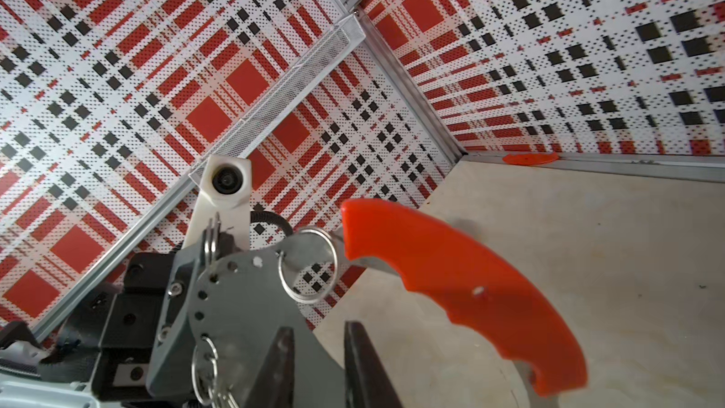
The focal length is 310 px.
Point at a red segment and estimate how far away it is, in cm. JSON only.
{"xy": [77, 249], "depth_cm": 62.7}
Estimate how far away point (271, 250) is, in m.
0.118
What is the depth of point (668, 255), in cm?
34.3
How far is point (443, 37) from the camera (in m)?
0.598
